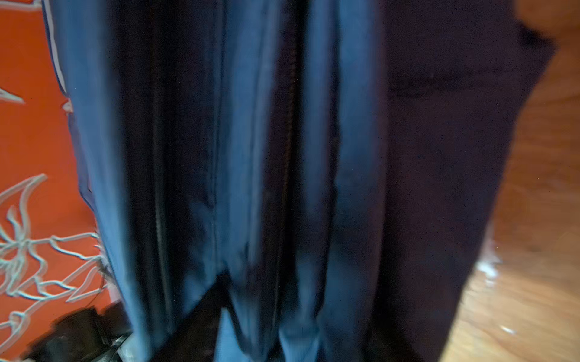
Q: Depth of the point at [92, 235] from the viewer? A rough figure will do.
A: 60 centimeters
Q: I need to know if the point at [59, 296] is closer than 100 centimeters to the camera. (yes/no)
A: Yes
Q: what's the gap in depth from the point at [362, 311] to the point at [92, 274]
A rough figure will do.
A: 56 centimeters
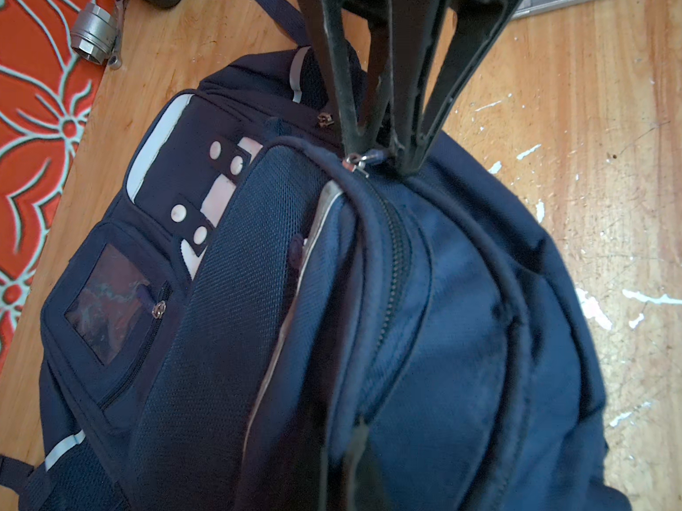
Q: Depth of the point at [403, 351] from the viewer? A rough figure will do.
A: 9 centimeters
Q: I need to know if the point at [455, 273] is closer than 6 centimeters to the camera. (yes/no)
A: No
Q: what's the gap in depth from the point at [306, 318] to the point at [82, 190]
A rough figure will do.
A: 30 centimeters
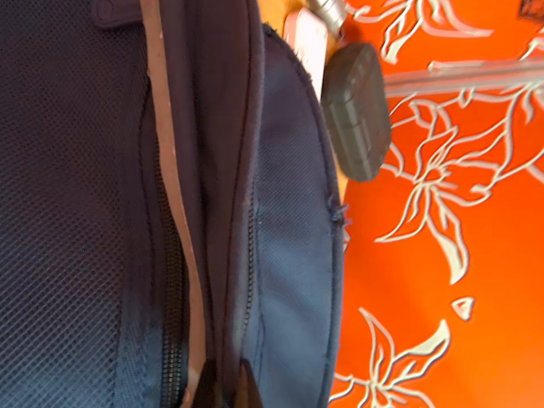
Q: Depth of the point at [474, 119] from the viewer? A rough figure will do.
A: 68 centimeters
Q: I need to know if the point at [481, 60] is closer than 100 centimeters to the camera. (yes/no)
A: Yes
